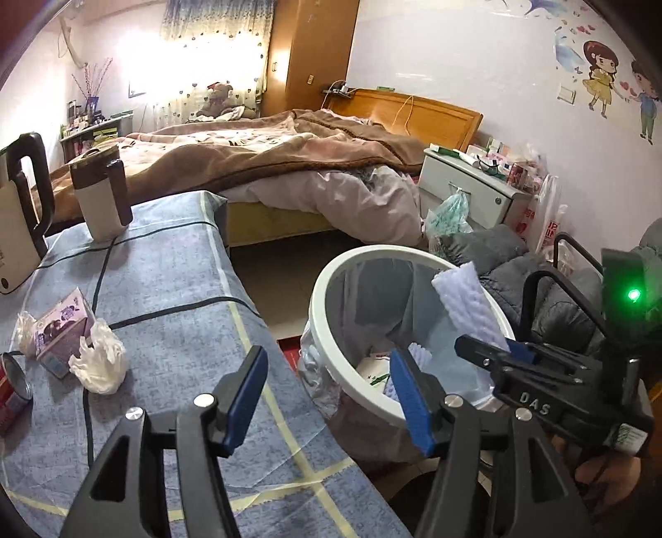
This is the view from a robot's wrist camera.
Which of the bed at (269, 166) and the bin at (327, 286) is at the greater distance from the camera?
The bed
Which of the nightstand at (468, 186) or point (186, 221) is the shorter distance from the camera?
Point (186, 221)
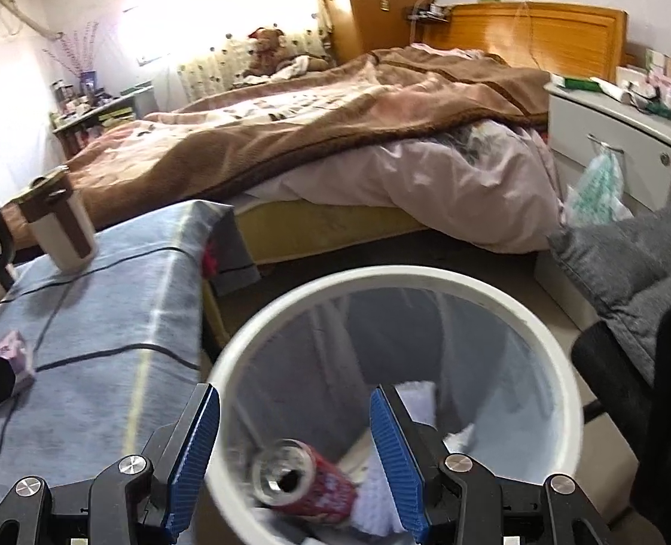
Which of the red drink can at (311, 484) and the bed at (354, 140) is at the greater distance from the camera?
The bed
Which of point (127, 190) or the lidded mug at (61, 234) is the shorter distance from the camera?
The lidded mug at (61, 234)
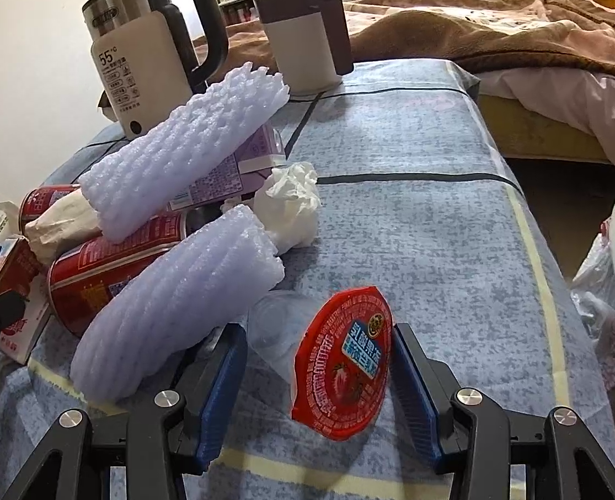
Which of point (59, 214) and point (119, 478) is at the greater distance from the camera?
Point (59, 214)
Which of point (148, 56) or point (551, 344) is the shorter distance from the camera?
Point (551, 344)
